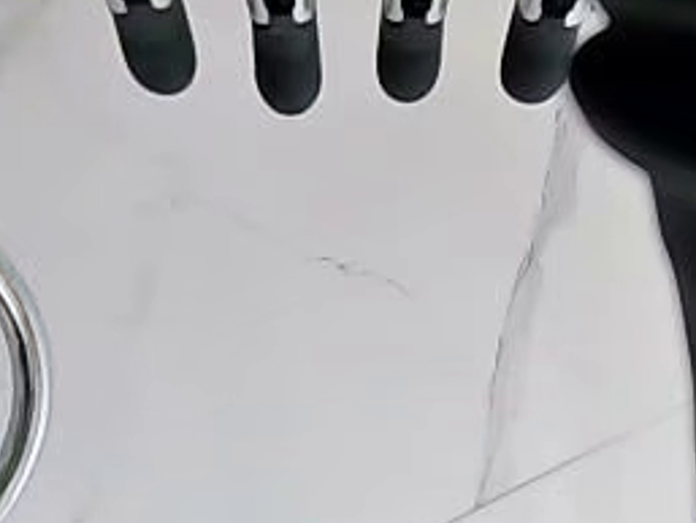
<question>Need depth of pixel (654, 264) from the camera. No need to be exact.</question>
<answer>It's about 88 centimetres away.</answer>
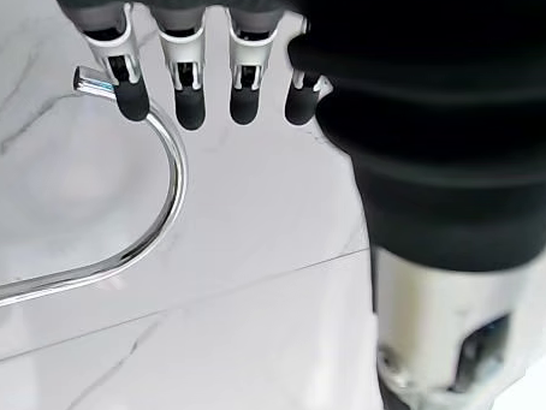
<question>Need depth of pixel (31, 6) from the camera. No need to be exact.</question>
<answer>It's about 35 centimetres away.</answer>
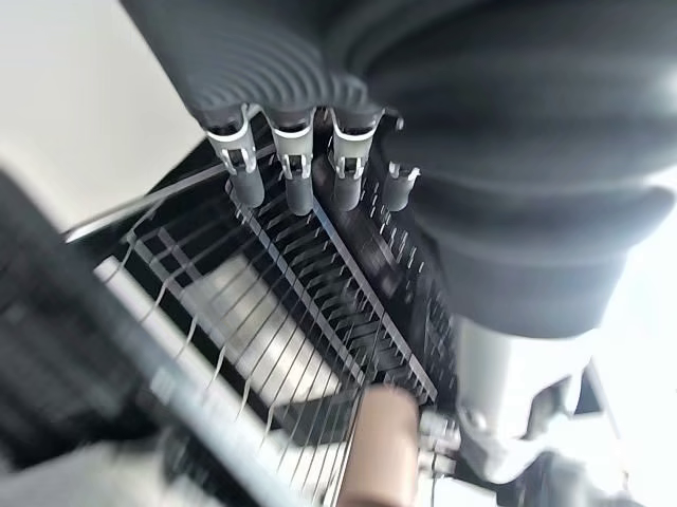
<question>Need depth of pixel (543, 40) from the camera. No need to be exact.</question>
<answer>It's about 4 centimetres away.</answer>
